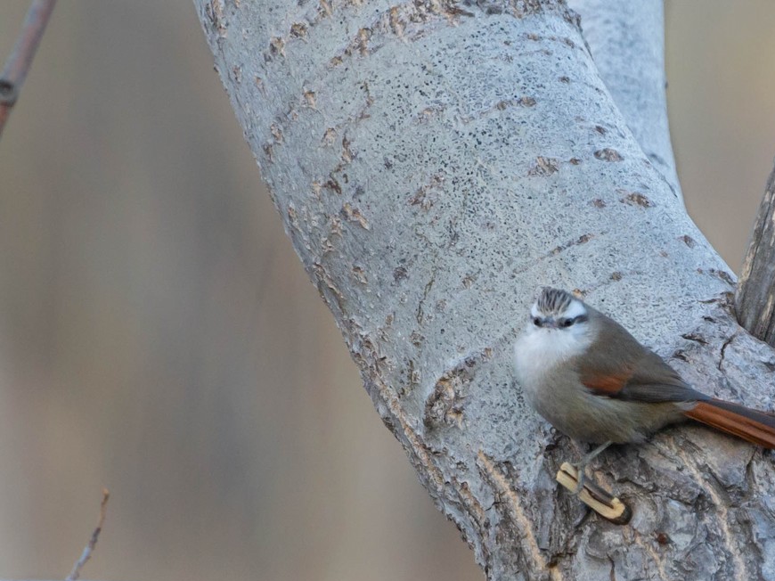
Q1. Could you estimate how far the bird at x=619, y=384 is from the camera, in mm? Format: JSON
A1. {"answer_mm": 634}

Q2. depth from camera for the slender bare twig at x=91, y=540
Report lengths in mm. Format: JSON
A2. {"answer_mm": 649}

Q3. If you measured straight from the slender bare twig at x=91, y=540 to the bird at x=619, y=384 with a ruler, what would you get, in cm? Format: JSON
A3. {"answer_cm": 24.4}

